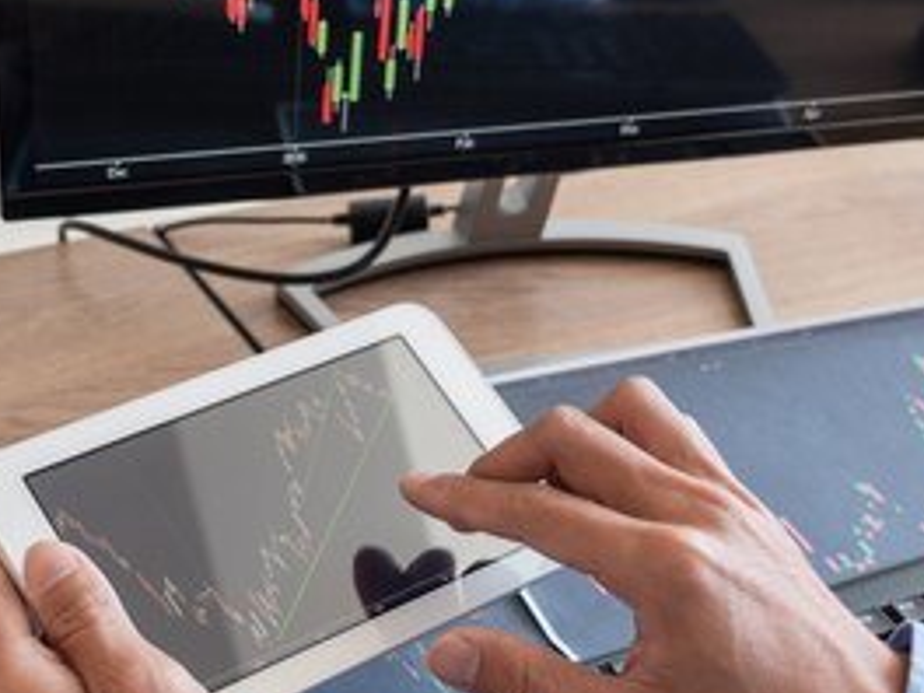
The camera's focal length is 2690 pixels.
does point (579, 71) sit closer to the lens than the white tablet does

No

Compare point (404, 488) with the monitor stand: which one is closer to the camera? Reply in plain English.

Point (404, 488) is closest.

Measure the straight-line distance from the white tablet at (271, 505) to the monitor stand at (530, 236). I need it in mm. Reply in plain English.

The distance is about 331 mm.

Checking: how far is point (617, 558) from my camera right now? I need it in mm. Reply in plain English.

Roughly 902 mm from the viewpoint.

